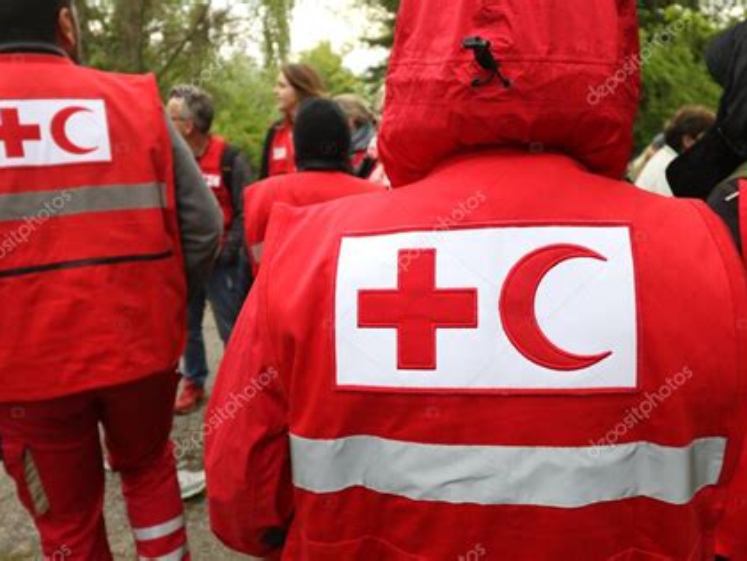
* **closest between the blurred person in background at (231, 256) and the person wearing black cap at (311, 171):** The person wearing black cap.
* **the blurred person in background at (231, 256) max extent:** 54.0 in.
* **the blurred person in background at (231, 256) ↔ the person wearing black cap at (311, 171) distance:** 34.1 in.
